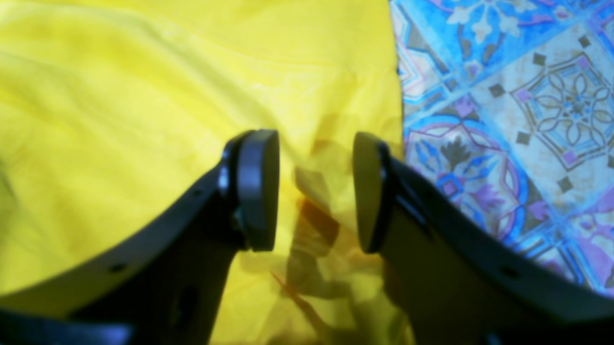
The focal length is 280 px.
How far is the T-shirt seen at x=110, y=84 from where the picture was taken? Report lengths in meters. Roughly 0.193 m from the viewpoint.
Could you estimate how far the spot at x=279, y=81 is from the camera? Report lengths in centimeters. Roughly 18.3 cm from the viewpoint.
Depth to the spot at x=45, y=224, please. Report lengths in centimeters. The camera is 18.2 cm from the spot at x=45, y=224.
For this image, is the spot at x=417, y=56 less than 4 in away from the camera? No
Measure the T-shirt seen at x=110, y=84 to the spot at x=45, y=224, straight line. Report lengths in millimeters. Roughly 98 mm.
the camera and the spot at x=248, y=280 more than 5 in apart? Yes
